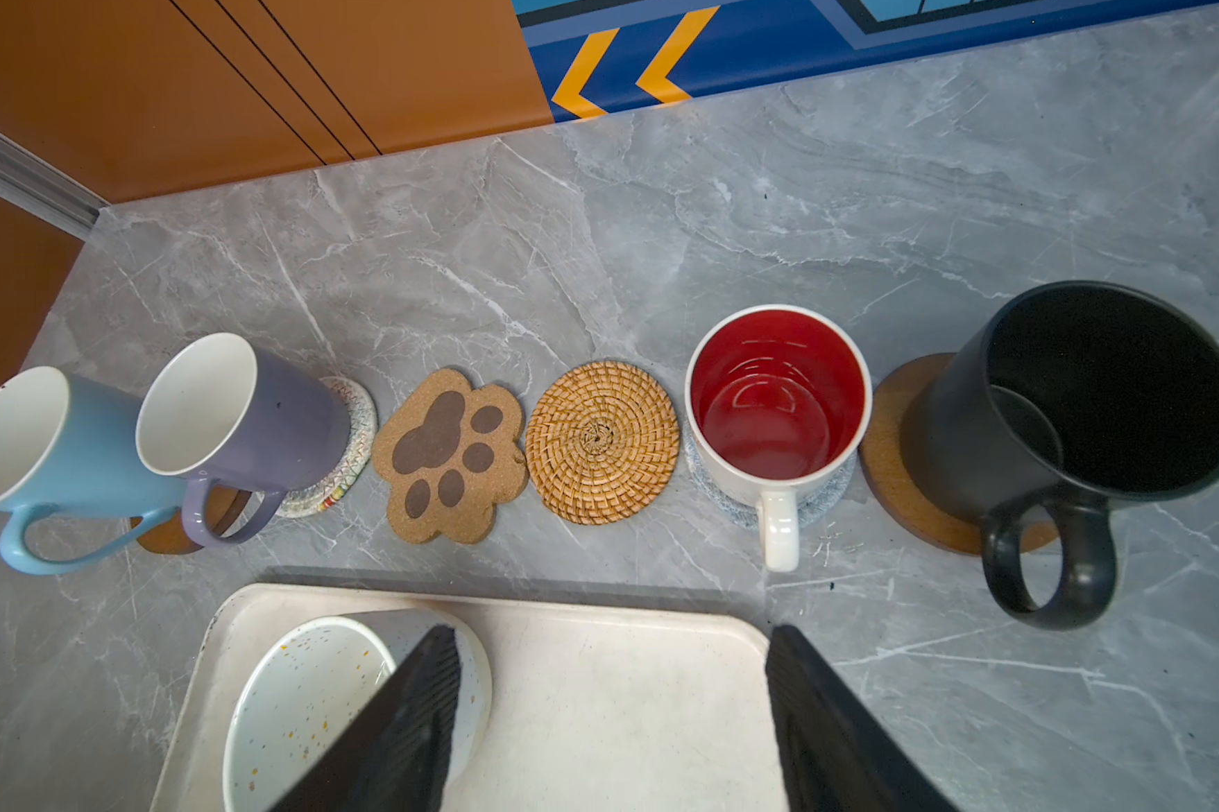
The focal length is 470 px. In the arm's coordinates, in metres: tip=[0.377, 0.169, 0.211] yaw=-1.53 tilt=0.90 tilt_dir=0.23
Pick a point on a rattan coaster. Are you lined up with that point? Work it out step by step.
Rattan coaster: pixel (601, 437)
Going straight down, the gripper lands at: (691, 615)
Error right in the picture ≈ -0.055 m
Error up in the picture ≈ 0.102 m
Picture right, in the arm's axes = (cos(yaw), sin(yaw)) = (cos(-1.53), sin(-1.53)) = (0.041, -0.999)
Picture up, in the arm's axes = (-sin(yaw), cos(yaw)) = (0.999, 0.041)
Move = error right * picture right + error up * picture up = -0.055 * (0.041, -0.999) + 0.102 * (0.999, 0.041) = (0.100, 0.059) m
Goal = tip + move = (0.377, 0.169) + (0.100, 0.059) = (0.477, 0.228) m
Distance to move = sqrt(0.100^2 + 0.059^2) = 0.116 m
Lined up (within 0.02 m)? 0.116 >= 0.02, so no
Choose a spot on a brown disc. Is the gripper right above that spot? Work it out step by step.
Brown disc: pixel (943, 530)
Going straight down, the gripper lands at: (691, 615)
Error right in the picture ≈ 0.137 m
Error up in the picture ≈ 0.038 m
Picture right, in the arm's axes = (cos(yaw), sin(yaw)) = (cos(-1.53), sin(-1.53)) = (0.041, -0.999)
Picture up, in the arm's axes = (-sin(yaw), cos(yaw)) = (0.999, 0.041)
Move = error right * picture right + error up * picture up = 0.137 * (0.041, -0.999) + 0.038 * (0.999, 0.041) = (0.044, -0.135) m
Goal = tip + move = (0.377, 0.169) + (0.044, -0.135) = (0.421, 0.034) m
Distance to move = sqrt(0.044^2 + (-0.135)^2) = 0.142 m
Lined up (within 0.02 m)? 0.142 >= 0.02, so no
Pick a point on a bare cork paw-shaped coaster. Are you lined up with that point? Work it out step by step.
Bare cork paw-shaped coaster: pixel (448, 458)
Going straight down, the gripper lands at: (691, 615)
Error right in the picture ≈ -0.167 m
Error up in the picture ≈ 0.096 m
Picture right, in the arm's axes = (cos(yaw), sin(yaw)) = (cos(-1.53), sin(-1.53)) = (0.041, -0.999)
Picture up, in the arm's axes = (-sin(yaw), cos(yaw)) = (0.999, 0.041)
Move = error right * picture right + error up * picture up = -0.167 * (0.041, -0.999) + 0.096 * (0.999, 0.041) = (0.089, 0.171) m
Goal = tip + move = (0.377, 0.169) + (0.089, 0.171) = (0.466, 0.340) m
Distance to move = sqrt(0.089^2 + 0.171^2) = 0.193 m
Lined up (within 0.02 m)? 0.193 >= 0.02, so no
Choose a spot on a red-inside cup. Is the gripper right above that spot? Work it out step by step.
Red-inside cup: pixel (781, 383)
Going straight down, the gripper lands at: (691, 615)
Error right in the picture ≈ 0.063 m
Error up in the picture ≈ 0.120 m
Picture right, in the arm's axes = (cos(yaw), sin(yaw)) = (cos(-1.53), sin(-1.53)) = (0.041, -0.999)
Picture up, in the arm's axes = (-sin(yaw), cos(yaw)) = (0.999, 0.041)
Move = error right * picture right + error up * picture up = 0.063 * (0.041, -0.999) + 0.120 * (0.999, 0.041) = (0.122, -0.058) m
Goal = tip + move = (0.377, 0.169) + (0.122, -0.058) = (0.499, 0.111) m
Distance to move = sqrt(0.122^2 + (-0.058)^2) = 0.135 m
Lined up (within 0.02 m)? 0.135 >= 0.02, so no
